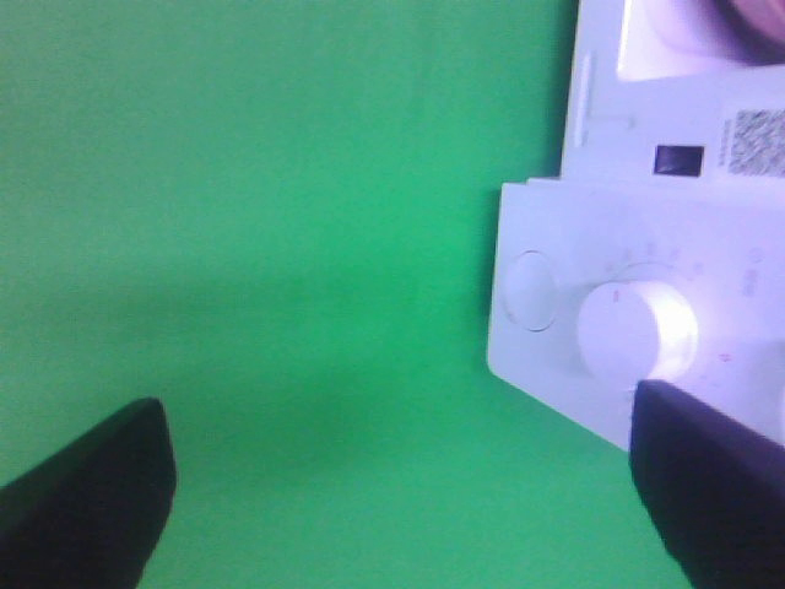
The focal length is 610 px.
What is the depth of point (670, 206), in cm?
19.4
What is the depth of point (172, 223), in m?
0.23
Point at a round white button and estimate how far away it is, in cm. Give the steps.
Location: (534, 291)
Edges: (522, 256), (537, 331)
Apparent size = √((537 - 522)² + (331 - 256)²) = 76 px
Real size ≈ 3.2 cm
Depth = focal length × real size / apparent size = 610 × 3.2 / 76 = 25.7 cm
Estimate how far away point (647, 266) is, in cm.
20.2
